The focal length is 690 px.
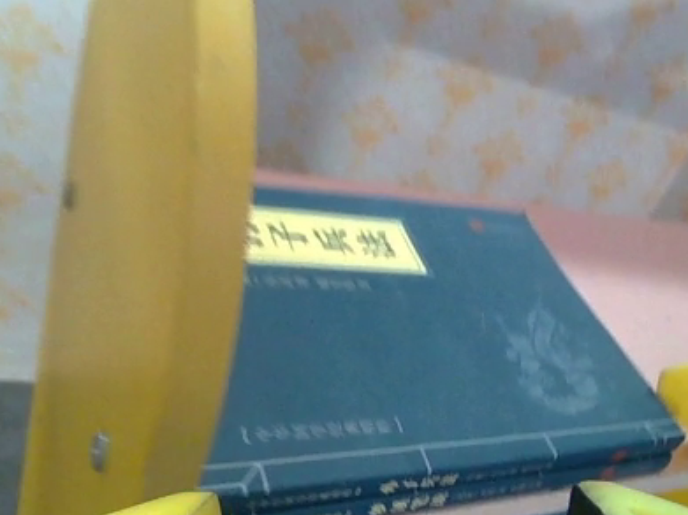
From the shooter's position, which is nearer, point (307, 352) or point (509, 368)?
point (307, 352)

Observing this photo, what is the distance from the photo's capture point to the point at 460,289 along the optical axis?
0.878 feet

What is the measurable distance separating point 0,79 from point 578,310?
46.1 cm

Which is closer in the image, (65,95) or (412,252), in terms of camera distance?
(412,252)

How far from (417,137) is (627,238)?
0.878 ft

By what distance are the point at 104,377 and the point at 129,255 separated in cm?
3.8

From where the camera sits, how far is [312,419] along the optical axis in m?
0.20

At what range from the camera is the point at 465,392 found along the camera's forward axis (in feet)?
0.73

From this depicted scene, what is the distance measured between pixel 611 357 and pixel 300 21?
39.7 cm

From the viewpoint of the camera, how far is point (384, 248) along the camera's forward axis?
0.889 ft

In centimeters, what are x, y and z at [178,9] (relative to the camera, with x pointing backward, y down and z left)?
(-14.5, -5.1, 3.4)

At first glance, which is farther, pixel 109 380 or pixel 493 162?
pixel 493 162

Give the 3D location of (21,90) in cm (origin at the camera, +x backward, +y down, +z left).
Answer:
(-54.3, -12.7, 24.5)

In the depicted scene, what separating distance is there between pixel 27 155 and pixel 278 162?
0.20 meters

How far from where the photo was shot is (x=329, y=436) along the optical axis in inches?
7.57

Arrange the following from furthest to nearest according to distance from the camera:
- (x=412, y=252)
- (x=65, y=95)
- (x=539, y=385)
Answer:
(x=65, y=95) → (x=412, y=252) → (x=539, y=385)

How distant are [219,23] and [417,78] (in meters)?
0.50

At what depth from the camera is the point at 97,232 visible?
22.0 centimetres

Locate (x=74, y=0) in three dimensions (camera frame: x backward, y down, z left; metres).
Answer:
(-0.514, -0.186, 0.194)

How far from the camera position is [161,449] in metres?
0.14

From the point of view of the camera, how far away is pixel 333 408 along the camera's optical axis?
0.660 ft

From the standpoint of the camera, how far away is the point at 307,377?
0.684 feet

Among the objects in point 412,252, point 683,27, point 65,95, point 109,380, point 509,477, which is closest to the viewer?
point 109,380
